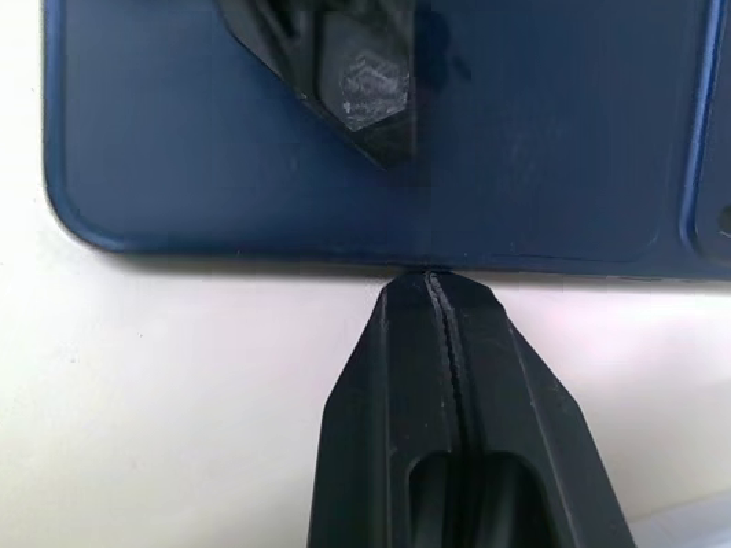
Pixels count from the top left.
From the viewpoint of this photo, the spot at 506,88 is 9.4 cm away.
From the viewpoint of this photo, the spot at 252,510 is 9.8 cm away.
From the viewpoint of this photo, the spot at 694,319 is 12.4 cm away.
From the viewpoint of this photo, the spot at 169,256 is 9.1 cm away.
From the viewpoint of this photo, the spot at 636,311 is 11.7 cm away.
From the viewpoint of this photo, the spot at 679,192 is 10.6 cm away.
